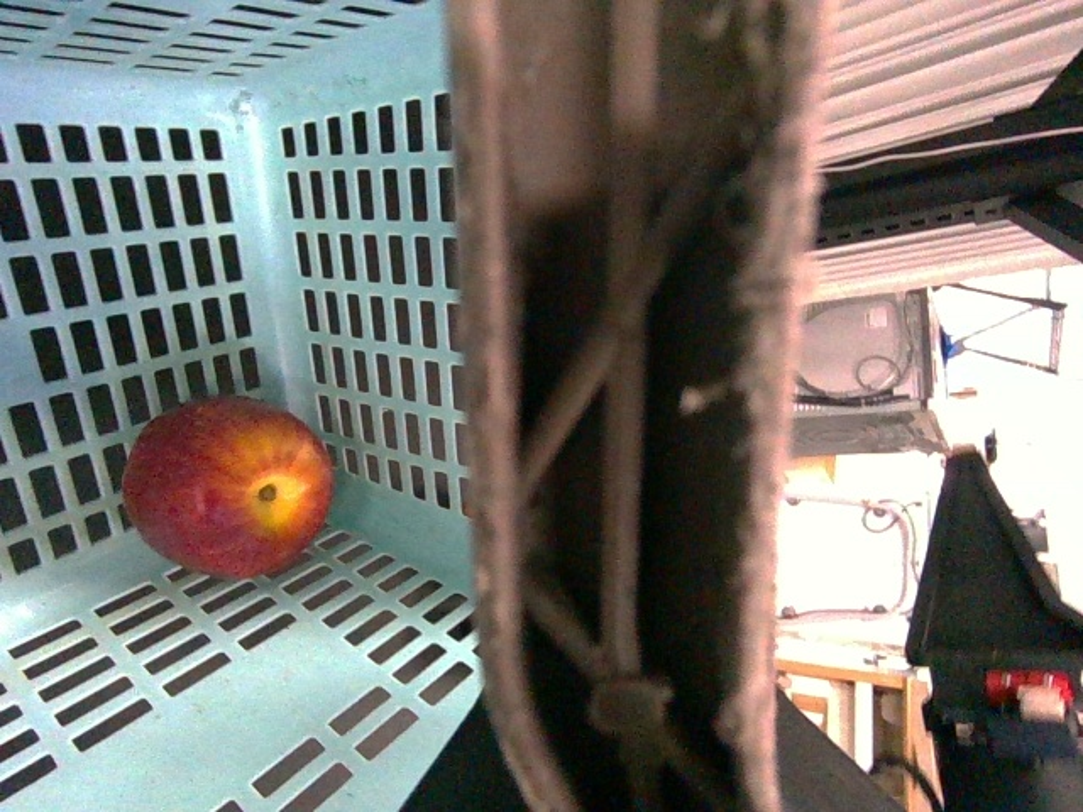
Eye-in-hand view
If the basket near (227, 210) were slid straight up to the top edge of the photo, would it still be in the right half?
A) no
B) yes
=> A) no
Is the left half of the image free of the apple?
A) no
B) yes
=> A) no
